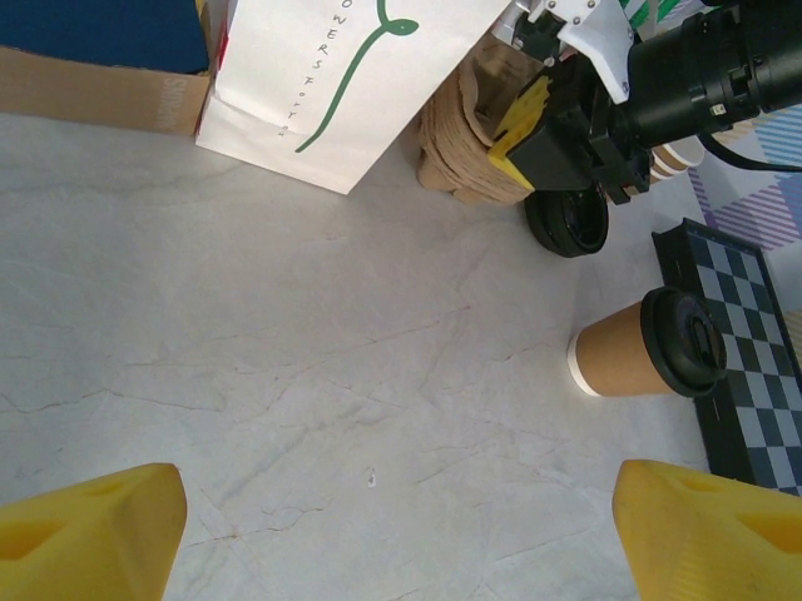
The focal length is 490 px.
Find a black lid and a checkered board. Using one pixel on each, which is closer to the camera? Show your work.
Black lid: pixel (683, 338), depth ≈ 36.2 cm
Checkered board: pixel (749, 418), depth ≈ 50.3 cm
Comparison: 36.2 < 50.3
Answer: black lid
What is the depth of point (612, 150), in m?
0.263
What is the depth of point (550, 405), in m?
0.417
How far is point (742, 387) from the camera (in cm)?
51.6
